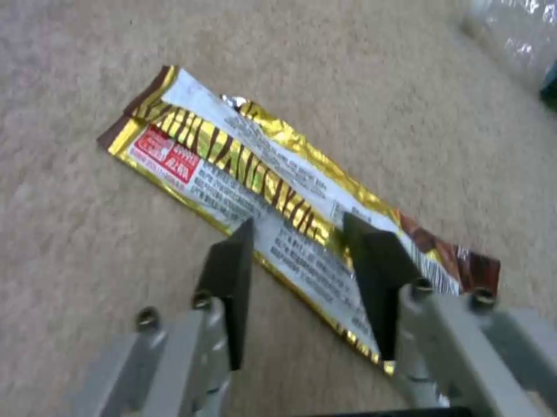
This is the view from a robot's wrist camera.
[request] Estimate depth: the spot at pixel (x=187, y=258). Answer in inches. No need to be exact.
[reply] 5
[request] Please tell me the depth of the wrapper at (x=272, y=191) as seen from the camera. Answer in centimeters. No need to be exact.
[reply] 14
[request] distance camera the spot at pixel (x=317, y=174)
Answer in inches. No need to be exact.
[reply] 6
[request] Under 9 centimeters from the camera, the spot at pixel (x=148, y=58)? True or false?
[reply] False
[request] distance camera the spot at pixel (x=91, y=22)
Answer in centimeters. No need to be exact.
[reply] 17
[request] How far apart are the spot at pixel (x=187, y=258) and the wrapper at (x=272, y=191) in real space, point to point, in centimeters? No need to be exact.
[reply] 5
